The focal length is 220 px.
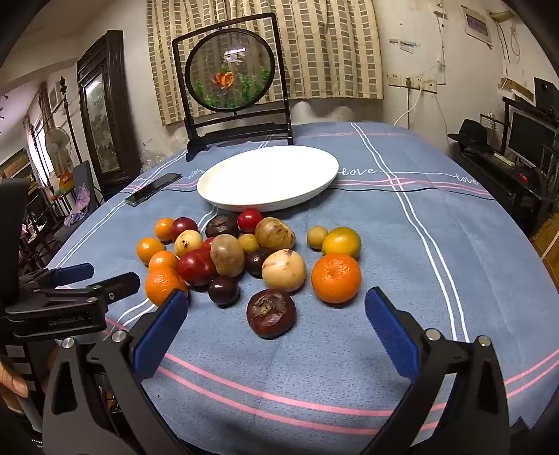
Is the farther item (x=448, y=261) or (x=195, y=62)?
(x=195, y=62)

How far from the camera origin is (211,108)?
607mm

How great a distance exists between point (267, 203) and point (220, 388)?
21.7 cm

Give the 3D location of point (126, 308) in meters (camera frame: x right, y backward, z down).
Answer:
(-0.170, -0.188, 0.090)

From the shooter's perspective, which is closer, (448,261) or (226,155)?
(448,261)

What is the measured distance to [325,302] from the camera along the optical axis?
18.1 centimetres

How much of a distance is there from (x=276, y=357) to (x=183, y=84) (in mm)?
787

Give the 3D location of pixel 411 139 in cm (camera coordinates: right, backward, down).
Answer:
(40.4, -51.3, -26.7)

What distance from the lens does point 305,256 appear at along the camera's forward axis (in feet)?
0.758

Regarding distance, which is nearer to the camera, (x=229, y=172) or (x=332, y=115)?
(x=229, y=172)

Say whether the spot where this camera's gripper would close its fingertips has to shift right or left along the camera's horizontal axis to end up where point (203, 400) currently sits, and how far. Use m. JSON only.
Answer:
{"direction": "left", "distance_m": 0.053}

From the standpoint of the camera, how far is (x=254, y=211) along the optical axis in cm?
27.9

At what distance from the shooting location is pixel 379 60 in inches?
29.92

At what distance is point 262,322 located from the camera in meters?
0.156

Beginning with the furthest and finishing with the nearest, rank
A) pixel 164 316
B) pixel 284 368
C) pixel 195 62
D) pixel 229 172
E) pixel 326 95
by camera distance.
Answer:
pixel 326 95 > pixel 195 62 > pixel 229 172 > pixel 284 368 > pixel 164 316

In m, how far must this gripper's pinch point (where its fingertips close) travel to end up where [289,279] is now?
0.056

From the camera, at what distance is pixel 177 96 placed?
113.3 centimetres

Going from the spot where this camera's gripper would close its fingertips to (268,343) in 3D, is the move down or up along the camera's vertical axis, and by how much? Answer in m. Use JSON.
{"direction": "down", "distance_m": 0.055}

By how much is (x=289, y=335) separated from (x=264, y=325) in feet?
0.075

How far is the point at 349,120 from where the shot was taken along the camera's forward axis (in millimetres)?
1121

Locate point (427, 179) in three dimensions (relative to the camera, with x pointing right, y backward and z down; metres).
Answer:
(0.277, -0.316, -0.089)

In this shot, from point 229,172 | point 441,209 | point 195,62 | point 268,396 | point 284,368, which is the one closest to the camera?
point 268,396

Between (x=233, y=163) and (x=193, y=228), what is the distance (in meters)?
0.229

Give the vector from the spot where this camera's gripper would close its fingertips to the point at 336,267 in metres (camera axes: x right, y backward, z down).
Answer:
(0.048, -0.041, -0.005)

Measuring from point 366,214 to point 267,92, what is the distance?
103.0 cm

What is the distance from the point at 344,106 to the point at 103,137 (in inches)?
72.38

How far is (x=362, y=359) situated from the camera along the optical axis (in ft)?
0.418
